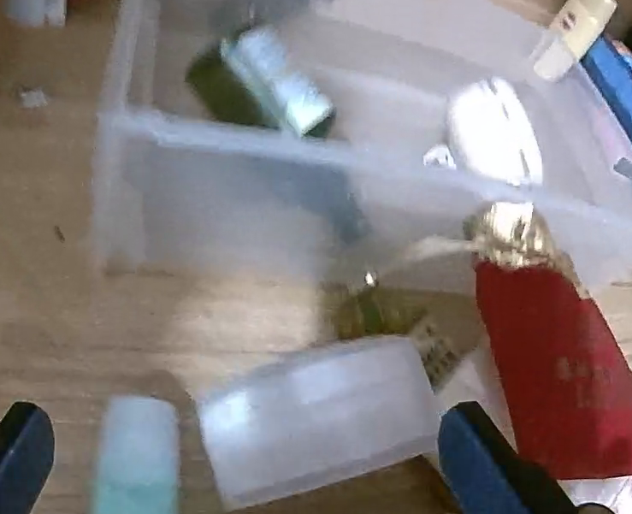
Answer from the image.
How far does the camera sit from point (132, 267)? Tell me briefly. Estimated at 176 millimetres.
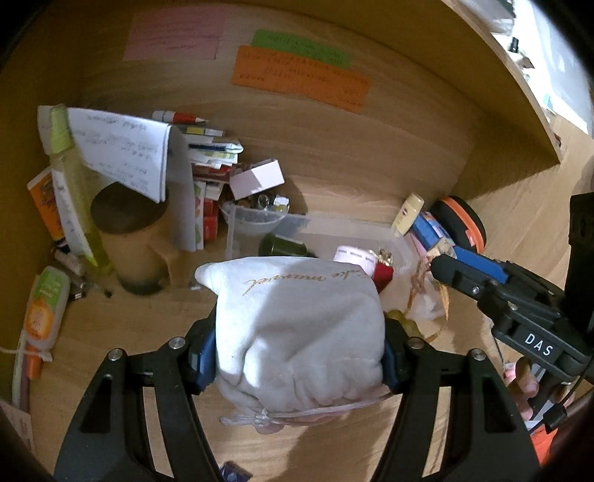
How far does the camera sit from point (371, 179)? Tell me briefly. Estimated at 413 millimetres.
